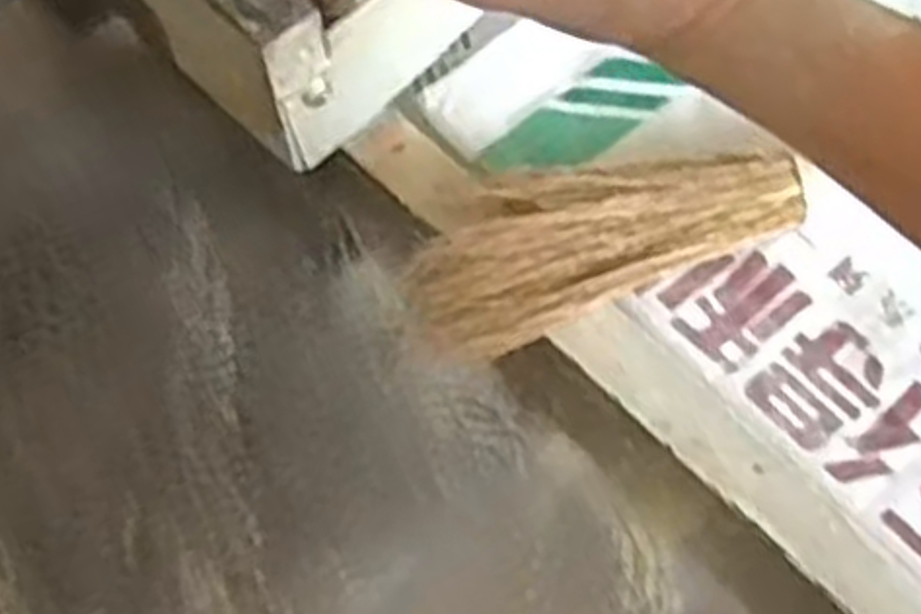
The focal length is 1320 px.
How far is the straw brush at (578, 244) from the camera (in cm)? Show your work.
Opposite edges: (413, 316), (789, 154)
Real span across the view ≈ 19.3 cm
Span in pixels = sqrt((789 - 413)^2 + (316 - 154)^2) = 409 px
Depth = focal length * real span / span in pixels = 1320 * 19.3 / 409 = 62.3 cm
